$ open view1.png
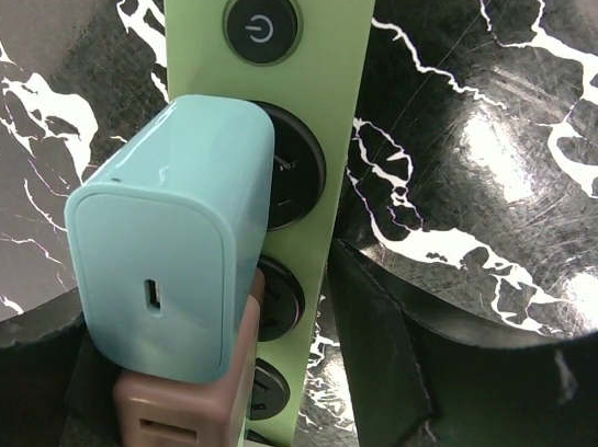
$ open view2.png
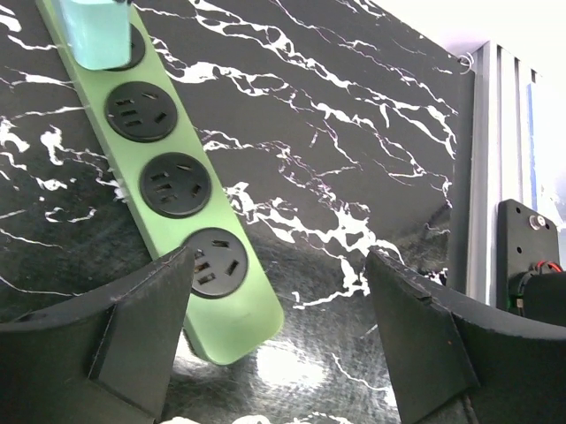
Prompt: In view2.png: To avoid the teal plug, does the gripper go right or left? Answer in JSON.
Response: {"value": "right"}

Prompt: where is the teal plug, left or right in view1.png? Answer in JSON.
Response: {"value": "left"}

